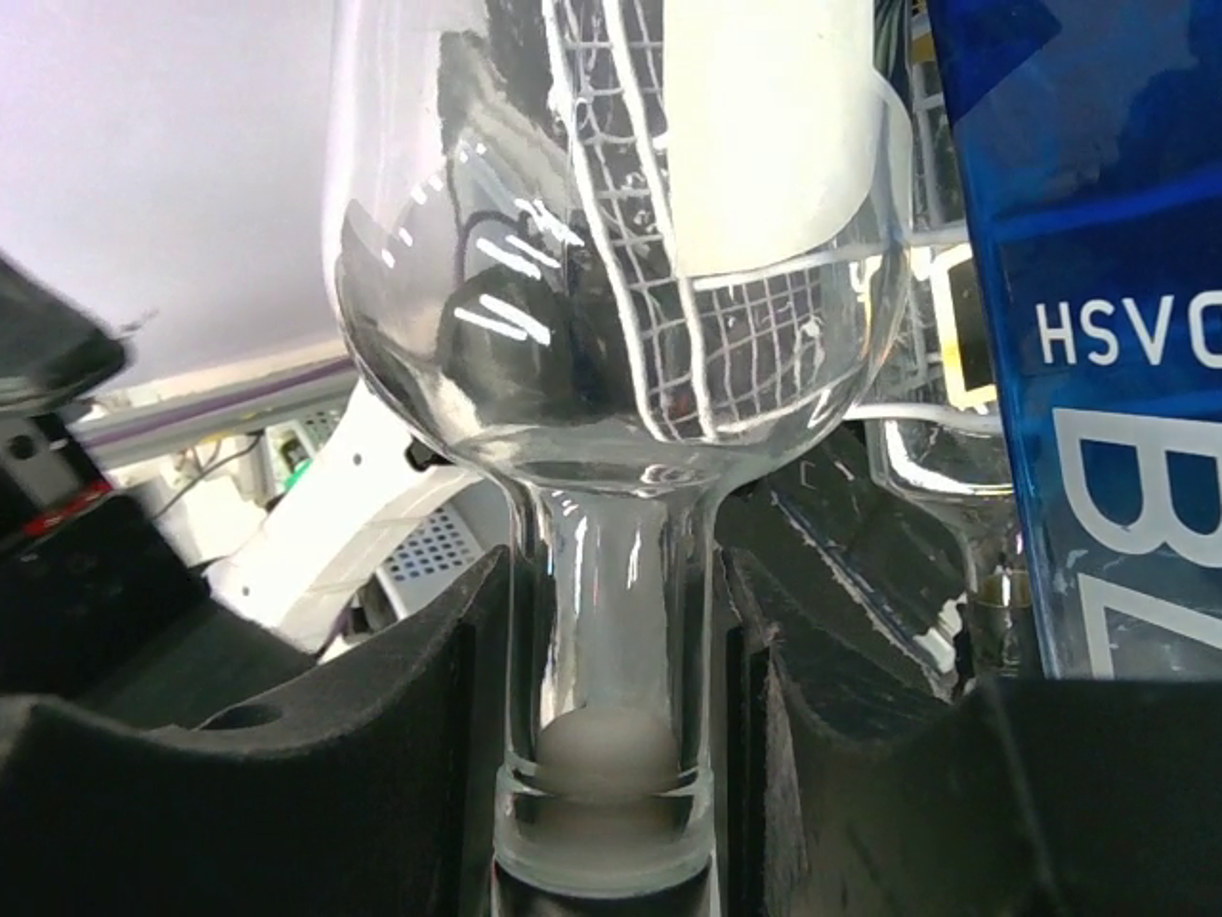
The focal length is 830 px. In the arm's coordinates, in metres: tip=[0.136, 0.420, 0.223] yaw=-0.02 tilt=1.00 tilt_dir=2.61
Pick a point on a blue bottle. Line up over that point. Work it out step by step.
Blue bottle: at (1215, 144)
Spot straight below the gripper: (999, 412)
Error right in the image ≈ 0.069 m
Error up in the image ≈ 0.074 m
Image right, in the arm's axes = (cos(yaw), sin(yaw)) = (cos(-0.02), sin(-0.02)) = (1.000, -0.020)
Image up, in the arm's axes = (-sin(yaw), cos(yaw)) = (0.020, 1.000)
Move = error right · image right + error up · image up = 0.069 · (1.000, -0.020) + 0.074 · (0.020, 1.000) = (0.070, 0.073) m
Target = tip + move = (0.136, 0.420) + (0.070, 0.073) = (0.206, 0.493) m
Length of the move = √(0.070² + 0.073²) = 0.101 m
Lined up before moving (within 0.02 m)? 0.101 ≥ 0.02, so no
